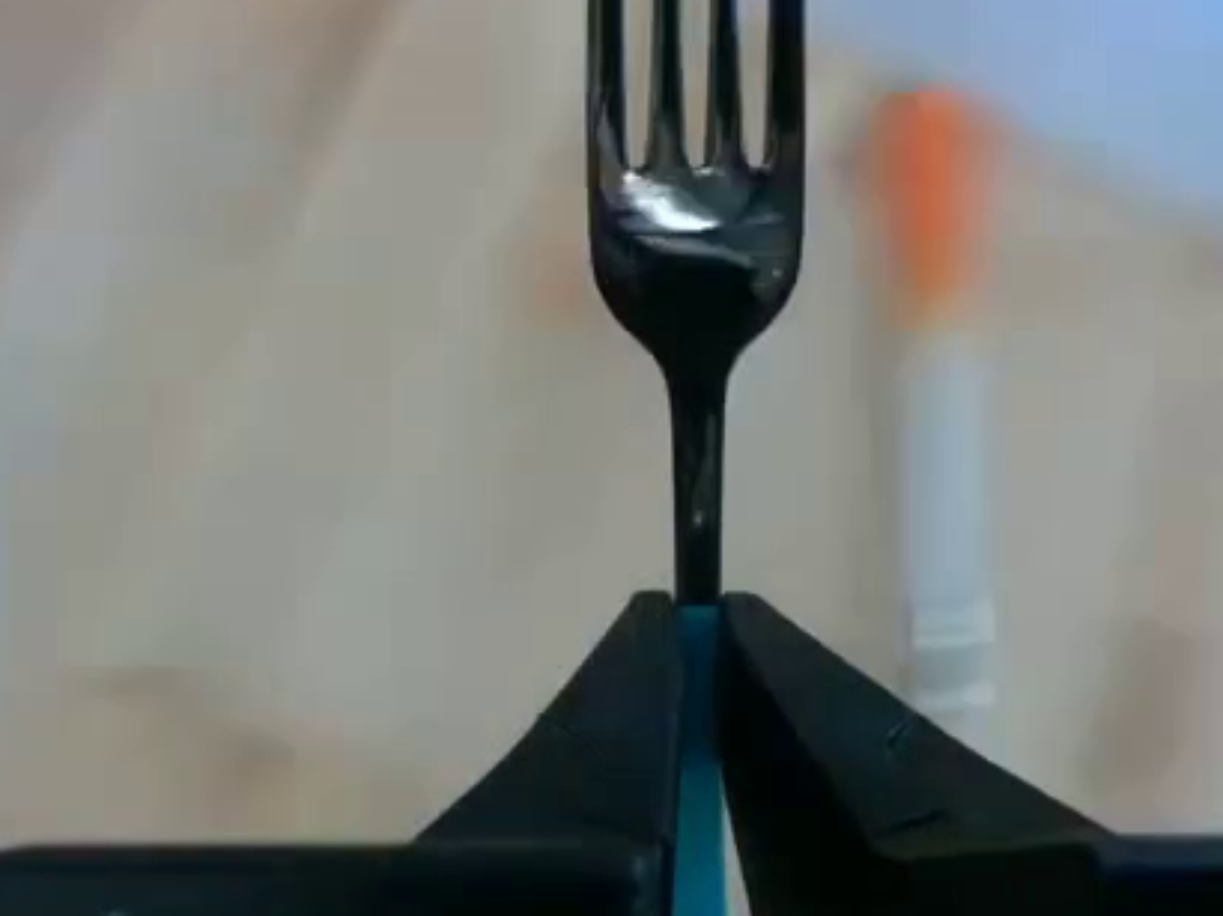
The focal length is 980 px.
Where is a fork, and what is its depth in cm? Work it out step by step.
Position in the image: (693, 219)
Opposite edges: (598, 277), (794, 277)
Size in the image = 794 - 598 = 196 px
Real size ~ 2.1 cm
Distance from the camera = focal length * real size / size in the image = 980 * 2.1 / 196 = 10.5 cm
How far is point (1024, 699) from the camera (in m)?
0.176
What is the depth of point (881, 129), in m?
0.200
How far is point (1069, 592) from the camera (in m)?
0.181
